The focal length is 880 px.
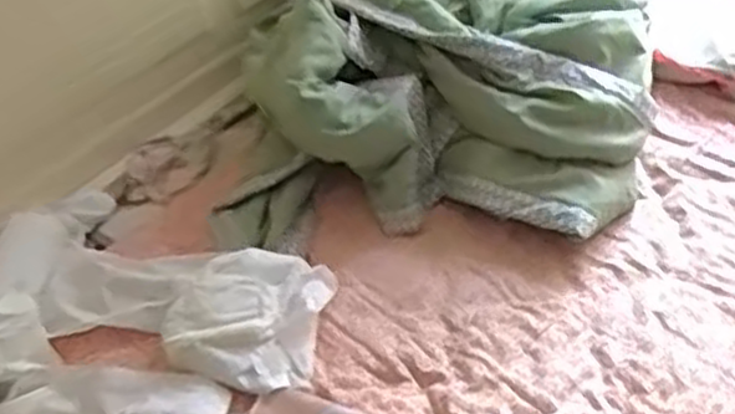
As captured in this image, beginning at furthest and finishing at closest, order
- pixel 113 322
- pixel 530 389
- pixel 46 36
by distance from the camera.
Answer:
pixel 46 36, pixel 113 322, pixel 530 389

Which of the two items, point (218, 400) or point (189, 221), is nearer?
point (218, 400)

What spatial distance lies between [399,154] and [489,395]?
36.1 centimetres

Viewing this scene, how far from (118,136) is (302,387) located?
554mm

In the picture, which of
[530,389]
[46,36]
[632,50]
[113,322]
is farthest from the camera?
[46,36]

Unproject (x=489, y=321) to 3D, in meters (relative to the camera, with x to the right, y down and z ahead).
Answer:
(0.149, 0.139, 1.065)

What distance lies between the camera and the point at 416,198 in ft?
3.684

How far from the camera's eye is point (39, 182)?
4.025 ft

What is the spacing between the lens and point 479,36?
1.202 metres

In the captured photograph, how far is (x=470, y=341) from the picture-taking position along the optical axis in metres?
1.057

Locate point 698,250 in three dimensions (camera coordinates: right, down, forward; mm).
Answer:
(439, 55, 1121)

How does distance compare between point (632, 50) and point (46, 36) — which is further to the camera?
point (46, 36)

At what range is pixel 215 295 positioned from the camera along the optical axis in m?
1.059

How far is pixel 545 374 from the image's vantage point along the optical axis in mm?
1000

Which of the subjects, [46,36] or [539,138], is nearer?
[539,138]

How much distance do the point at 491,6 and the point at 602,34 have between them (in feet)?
0.559

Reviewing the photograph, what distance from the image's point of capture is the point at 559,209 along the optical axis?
44.53 inches

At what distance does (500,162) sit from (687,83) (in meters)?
0.400

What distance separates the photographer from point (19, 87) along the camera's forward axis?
4.623 ft

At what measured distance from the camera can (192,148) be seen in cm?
133.9

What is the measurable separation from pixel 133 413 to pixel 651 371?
1.890 feet

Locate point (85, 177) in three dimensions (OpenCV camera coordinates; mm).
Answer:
(-370, -36, 1290)

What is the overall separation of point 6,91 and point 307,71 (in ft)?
1.620
